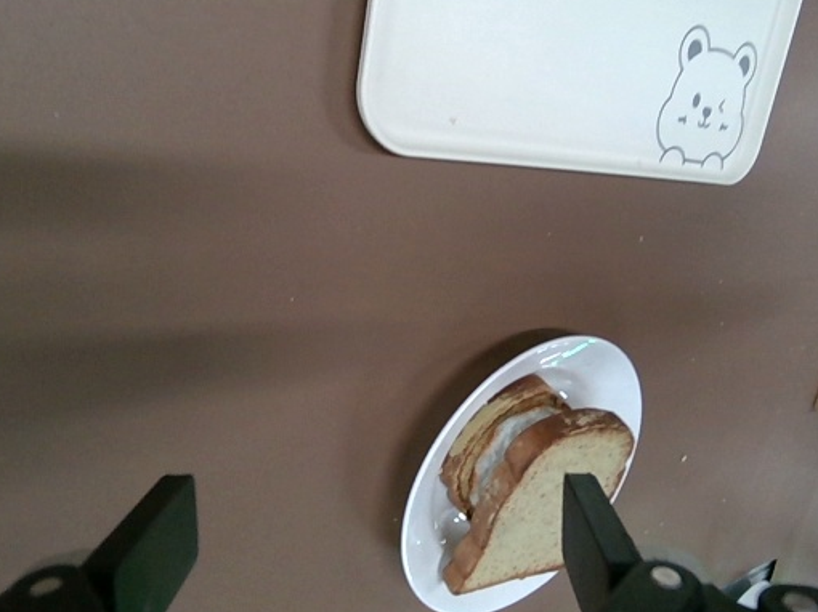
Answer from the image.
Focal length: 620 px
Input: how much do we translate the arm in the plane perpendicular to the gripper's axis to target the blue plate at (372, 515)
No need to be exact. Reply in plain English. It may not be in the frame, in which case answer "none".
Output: none
